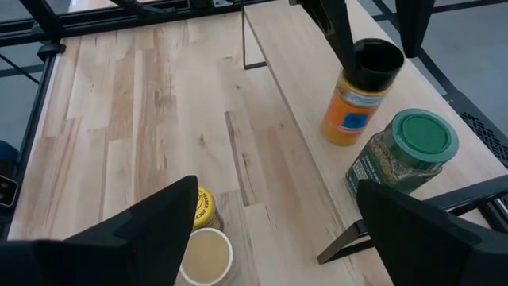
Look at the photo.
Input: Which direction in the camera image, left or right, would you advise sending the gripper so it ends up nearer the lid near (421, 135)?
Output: right
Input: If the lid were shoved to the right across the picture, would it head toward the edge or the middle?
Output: the edge
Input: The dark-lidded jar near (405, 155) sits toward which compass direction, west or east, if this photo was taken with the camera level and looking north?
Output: east
